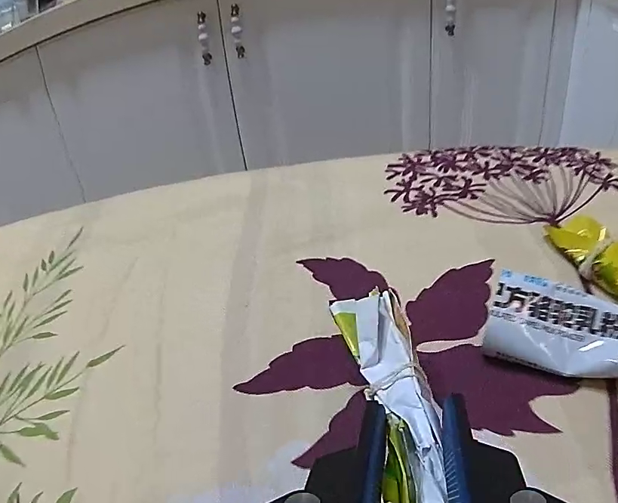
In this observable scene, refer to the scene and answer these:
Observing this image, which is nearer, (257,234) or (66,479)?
(66,479)

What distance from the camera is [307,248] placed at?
0.252 m

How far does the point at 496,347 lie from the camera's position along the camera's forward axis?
16.6cm

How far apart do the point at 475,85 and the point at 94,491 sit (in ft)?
3.470

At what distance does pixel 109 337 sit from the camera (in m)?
0.222

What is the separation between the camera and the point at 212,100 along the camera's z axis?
0.972 metres

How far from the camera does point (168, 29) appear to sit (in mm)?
866

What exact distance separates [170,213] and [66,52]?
0.836m

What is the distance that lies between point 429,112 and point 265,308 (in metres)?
0.920

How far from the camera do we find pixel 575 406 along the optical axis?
14.6 centimetres

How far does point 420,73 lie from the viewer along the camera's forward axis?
3.148ft

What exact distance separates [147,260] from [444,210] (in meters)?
0.178

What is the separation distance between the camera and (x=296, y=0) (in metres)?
0.851

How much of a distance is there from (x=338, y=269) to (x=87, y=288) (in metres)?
0.155

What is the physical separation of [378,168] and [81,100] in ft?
2.955

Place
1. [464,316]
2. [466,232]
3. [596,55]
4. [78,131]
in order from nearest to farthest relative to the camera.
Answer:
[464,316], [466,232], [596,55], [78,131]

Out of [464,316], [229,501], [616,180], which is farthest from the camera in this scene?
[616,180]

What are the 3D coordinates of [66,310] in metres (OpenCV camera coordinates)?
(-0.146, 0.030, 0.247)

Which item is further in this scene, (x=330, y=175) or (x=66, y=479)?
(x=330, y=175)

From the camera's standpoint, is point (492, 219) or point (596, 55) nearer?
point (492, 219)

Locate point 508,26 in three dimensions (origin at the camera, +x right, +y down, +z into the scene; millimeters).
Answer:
(413, -520, 881)

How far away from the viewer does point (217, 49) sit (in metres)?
0.904

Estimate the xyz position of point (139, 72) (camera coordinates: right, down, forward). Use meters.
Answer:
(-0.386, -0.389, 0.916)
